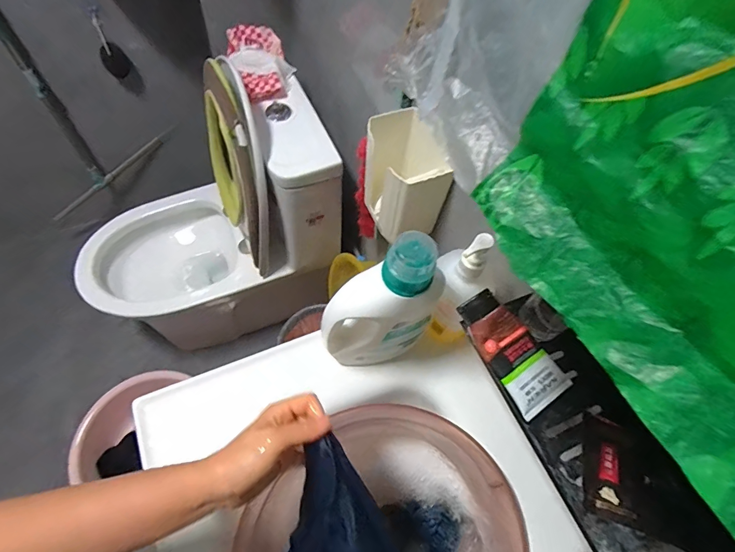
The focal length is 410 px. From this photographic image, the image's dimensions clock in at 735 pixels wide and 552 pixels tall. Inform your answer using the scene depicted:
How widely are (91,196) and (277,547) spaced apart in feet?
4.500

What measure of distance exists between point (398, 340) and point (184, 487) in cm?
28.2

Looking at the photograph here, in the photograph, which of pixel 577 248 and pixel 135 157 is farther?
pixel 135 157

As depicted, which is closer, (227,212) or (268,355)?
(268,355)

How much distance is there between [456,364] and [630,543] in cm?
26.3

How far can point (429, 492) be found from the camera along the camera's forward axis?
0.557 metres

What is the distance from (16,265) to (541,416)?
1.738 m

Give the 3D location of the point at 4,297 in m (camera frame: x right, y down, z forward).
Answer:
(-1.232, 0.073, 1.375)

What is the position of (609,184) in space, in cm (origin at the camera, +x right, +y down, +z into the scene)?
(10.0, -3.8, 16.8)

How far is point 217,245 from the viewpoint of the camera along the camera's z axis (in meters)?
1.272

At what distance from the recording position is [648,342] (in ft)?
0.570

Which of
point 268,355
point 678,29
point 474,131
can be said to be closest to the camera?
point 678,29

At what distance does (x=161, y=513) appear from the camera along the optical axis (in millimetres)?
320

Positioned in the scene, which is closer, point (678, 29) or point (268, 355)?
point (678, 29)

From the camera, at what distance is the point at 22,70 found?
105.3 cm

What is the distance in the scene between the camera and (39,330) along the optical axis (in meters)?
1.348

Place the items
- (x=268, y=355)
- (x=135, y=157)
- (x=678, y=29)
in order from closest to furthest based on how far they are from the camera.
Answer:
(x=678, y=29) → (x=268, y=355) → (x=135, y=157)

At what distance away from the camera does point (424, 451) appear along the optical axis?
0.572 metres

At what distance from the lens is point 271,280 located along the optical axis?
108.6 cm

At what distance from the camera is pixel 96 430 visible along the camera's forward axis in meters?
1.101

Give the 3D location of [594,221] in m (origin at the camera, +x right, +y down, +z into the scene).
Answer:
(0.102, -0.025, 0.183)

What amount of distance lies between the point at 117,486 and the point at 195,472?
2.30 inches

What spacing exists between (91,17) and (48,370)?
1073mm
